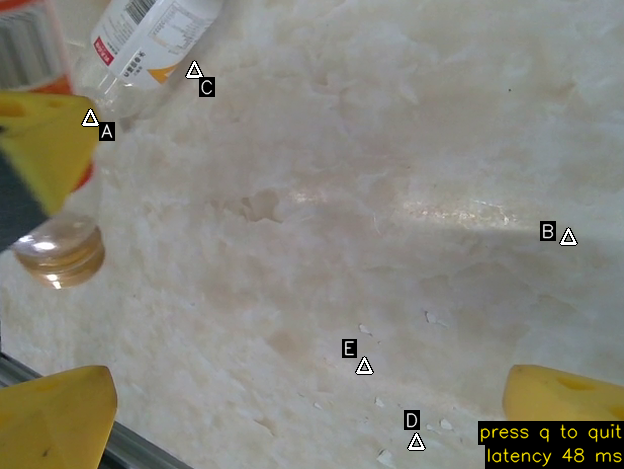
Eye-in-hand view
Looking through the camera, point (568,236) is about 22 centimeters away.
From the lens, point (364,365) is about 29 centimeters away.
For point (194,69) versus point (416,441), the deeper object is point (194,69).
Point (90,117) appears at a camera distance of 14 centimeters.
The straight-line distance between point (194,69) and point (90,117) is 24 centimeters.
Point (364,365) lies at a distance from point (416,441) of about 6 centimeters.
